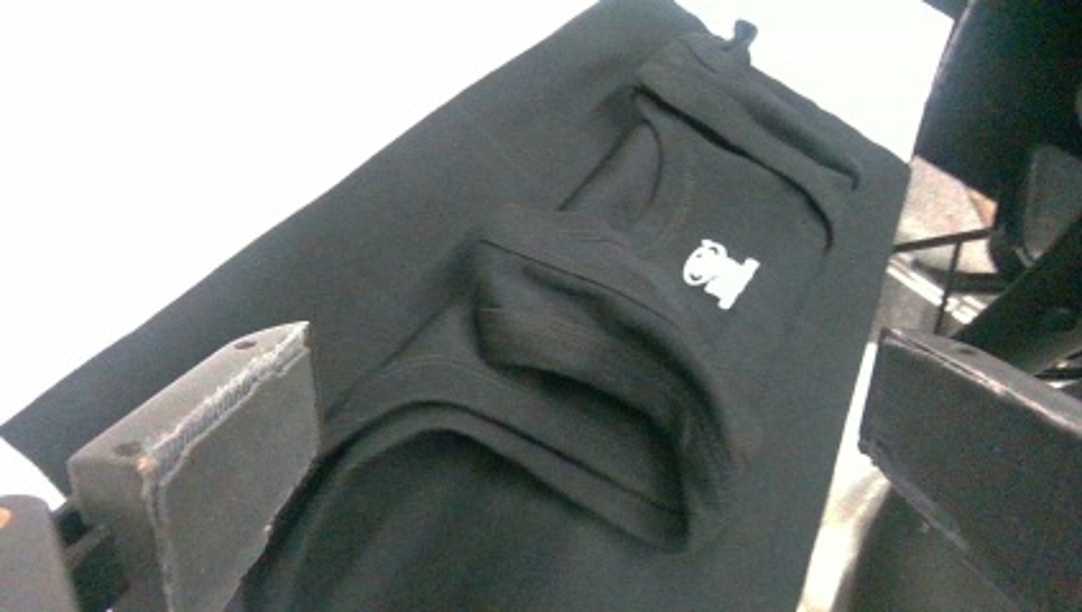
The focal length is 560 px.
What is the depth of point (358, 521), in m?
0.157
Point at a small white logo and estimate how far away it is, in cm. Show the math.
Location: (723, 271)
Edge pixels: (691, 251), (743, 288)
Apparent size = √((743 − 691)² + (288 − 251)²) = 64 px
True size ≈ 2.5 cm
Distance = focal length × true size / apparent size = 560 × 2.5 / 64 = 21.9 cm
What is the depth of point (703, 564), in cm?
17.7
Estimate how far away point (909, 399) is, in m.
0.077
